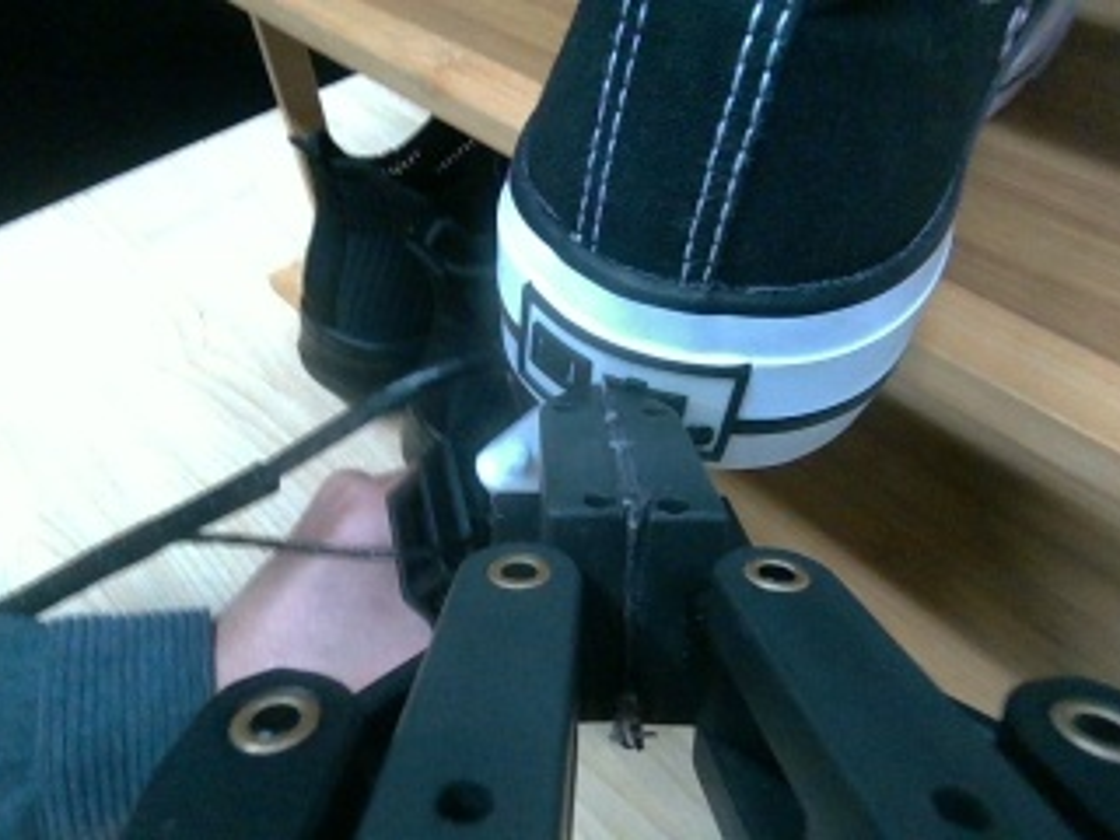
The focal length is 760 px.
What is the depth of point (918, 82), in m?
0.115
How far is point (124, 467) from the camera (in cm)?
36.4
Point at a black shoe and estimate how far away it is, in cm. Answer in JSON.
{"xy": [733, 194], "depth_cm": 12.2}
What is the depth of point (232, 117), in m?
0.609
